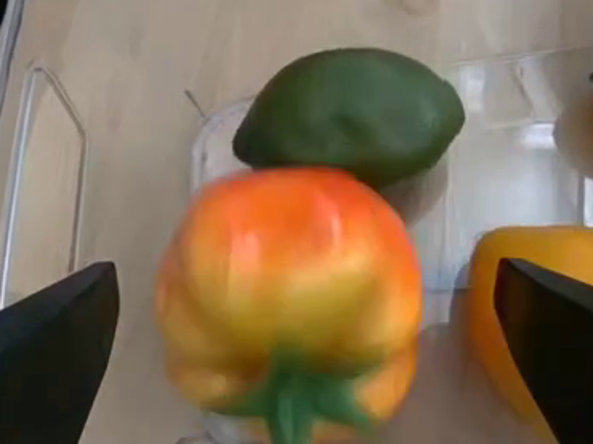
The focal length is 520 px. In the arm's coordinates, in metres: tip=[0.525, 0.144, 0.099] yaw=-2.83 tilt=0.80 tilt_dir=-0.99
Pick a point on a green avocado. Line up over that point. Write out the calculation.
Green avocado: at (350, 114)
Going straight down, the gripper lands at: (310, 303)
Gap right in the image ≈ 0.012 m
Gap up in the image ≈ 0.067 m
Image right, in the arm's axes = (cos(yaw), sin(yaw)) = (cos(-2.83), sin(-2.83)) = (-0.952, -0.307)
Image up, in the arm's axes = (-sin(yaw), cos(yaw)) = (0.307, -0.952)
Move = gap right × image right + gap up × image up = 0.012 × (-0.952, -0.307) + 0.067 × (0.307, -0.952) = (0.009, -0.067) m
New position = tip + move = (0.525, 0.144) + (0.009, -0.067) = (0.534, 0.077) m
Length of the move = √(0.009² + (-0.067)²) = 0.068 m
Lined up before the move (within 0.02 m)? 0.068 ≥ 0.02, so no
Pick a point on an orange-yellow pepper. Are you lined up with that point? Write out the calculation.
Orange-yellow pepper: at (290, 297)
Going straight down, the gripper lands at: (310, 303)
Gap right in the image ≈ -0.004 m
Gap up in the image ≈ 0.001 m
Image right, in the arm's axes = (cos(yaw), sin(yaw)) = (cos(-2.83), sin(-2.83)) = (-0.952, -0.307)
Image up, in the arm's axes = (-sin(yaw), cos(yaw)) = (0.307, -0.952)
Move = gap right × image right + gap up × image up = -0.004 × (-0.952, -0.307) + 0.001 × (0.307, -0.952) = (0.004, 0.000) m
New position = tip + move = (0.525, 0.144) + (0.004, 0.000) = (0.529, 0.144) m
Length of the move = √(0.004² + 0.000²) = 0.004 m
Lined up (within 0.02 m)? 0.004 < 0.02, so yes
